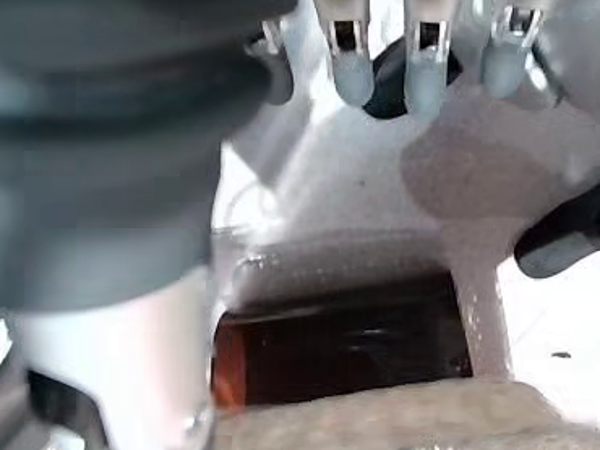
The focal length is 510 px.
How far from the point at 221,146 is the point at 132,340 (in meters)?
0.030

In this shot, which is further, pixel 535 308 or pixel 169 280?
pixel 535 308

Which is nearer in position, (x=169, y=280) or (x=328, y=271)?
(x=169, y=280)

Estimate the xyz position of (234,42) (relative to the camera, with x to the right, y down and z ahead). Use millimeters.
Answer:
(-8, -22, 62)

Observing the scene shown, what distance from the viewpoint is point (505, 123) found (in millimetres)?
563

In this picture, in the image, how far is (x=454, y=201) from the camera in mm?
607

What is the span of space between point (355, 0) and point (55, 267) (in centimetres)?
10.1

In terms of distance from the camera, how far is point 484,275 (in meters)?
0.631

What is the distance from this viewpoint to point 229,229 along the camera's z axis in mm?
653

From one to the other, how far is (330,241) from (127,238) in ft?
1.908

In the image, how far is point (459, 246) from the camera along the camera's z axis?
62.3cm

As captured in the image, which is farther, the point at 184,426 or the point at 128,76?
the point at 184,426

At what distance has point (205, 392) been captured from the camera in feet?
0.289

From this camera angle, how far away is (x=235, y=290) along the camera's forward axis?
0.681 m

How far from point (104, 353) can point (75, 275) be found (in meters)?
0.013

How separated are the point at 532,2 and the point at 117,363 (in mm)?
118

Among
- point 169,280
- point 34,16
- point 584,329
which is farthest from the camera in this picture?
point 584,329

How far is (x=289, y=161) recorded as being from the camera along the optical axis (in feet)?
2.012

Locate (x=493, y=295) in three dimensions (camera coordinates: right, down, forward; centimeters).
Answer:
(25.1, 9.2, 63.7)

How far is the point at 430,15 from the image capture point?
141 millimetres

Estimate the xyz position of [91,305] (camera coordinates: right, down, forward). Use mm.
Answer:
(-26, 10, 69)

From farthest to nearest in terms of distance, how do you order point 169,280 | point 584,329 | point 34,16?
point 584,329 > point 169,280 > point 34,16
